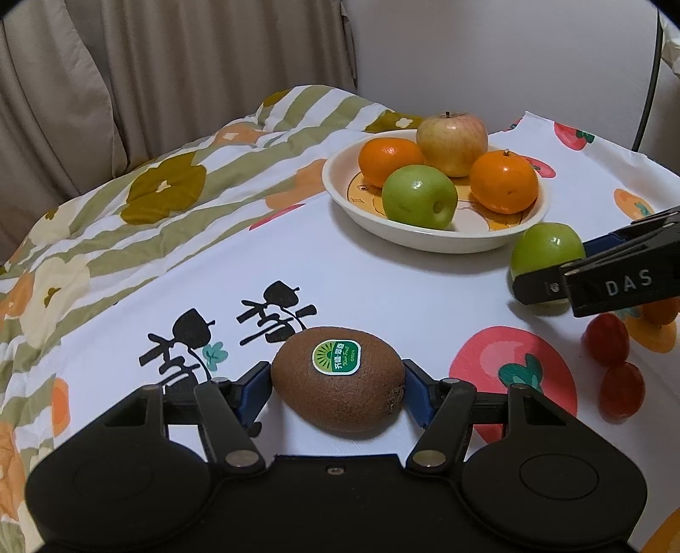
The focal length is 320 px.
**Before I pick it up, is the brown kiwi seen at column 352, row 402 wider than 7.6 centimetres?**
no

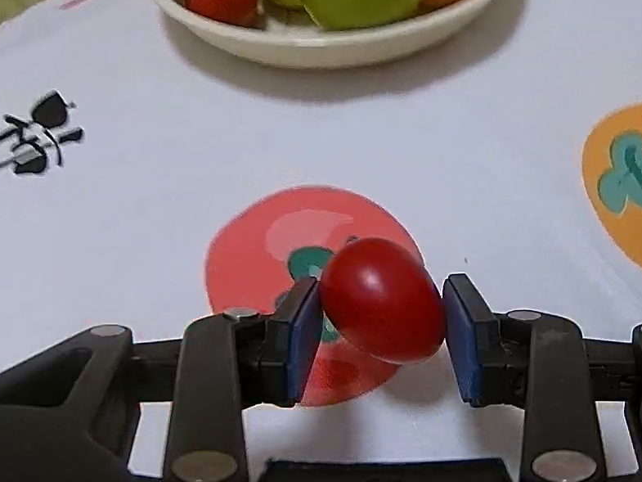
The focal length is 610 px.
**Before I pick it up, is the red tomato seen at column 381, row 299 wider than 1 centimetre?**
yes

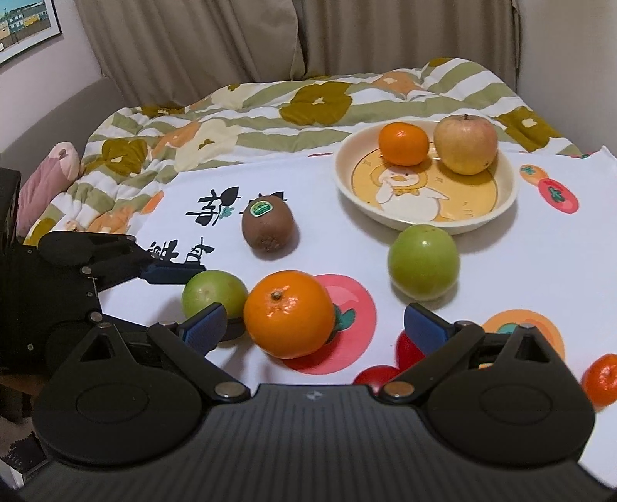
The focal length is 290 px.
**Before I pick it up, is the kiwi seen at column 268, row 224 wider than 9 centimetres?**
no

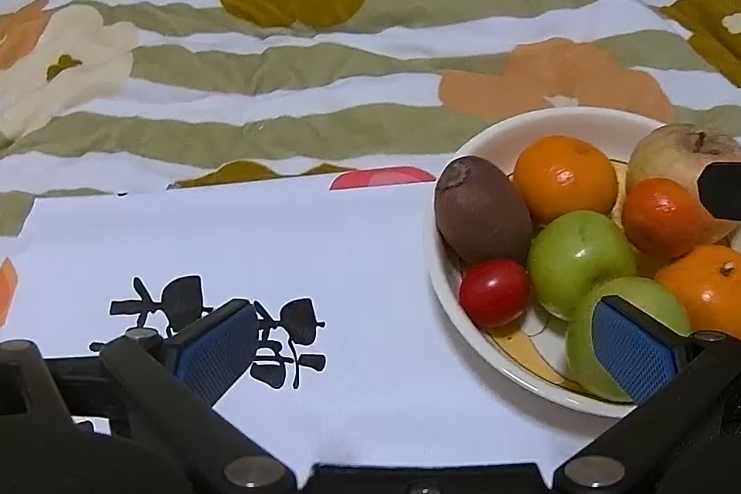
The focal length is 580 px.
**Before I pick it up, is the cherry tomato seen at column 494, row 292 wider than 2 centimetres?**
yes

